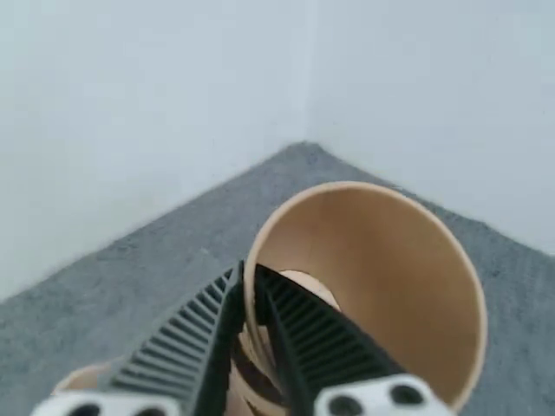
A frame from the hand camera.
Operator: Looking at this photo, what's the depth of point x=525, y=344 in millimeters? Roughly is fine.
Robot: 394 mm
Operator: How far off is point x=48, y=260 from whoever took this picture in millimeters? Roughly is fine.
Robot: 395 mm
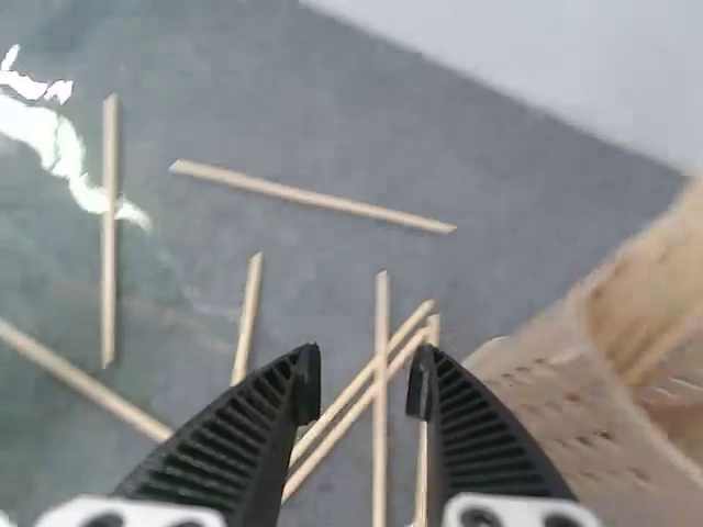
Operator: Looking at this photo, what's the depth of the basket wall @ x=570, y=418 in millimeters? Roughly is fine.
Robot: 181 mm
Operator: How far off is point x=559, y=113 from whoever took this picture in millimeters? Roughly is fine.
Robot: 415 mm
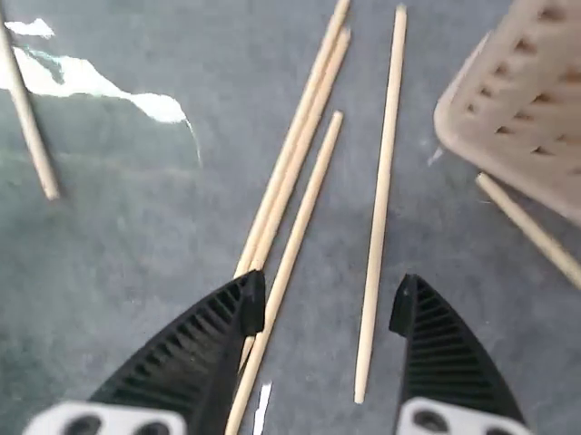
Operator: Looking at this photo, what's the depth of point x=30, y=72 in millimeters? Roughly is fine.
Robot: 218 mm
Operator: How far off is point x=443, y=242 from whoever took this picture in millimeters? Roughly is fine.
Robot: 188 mm
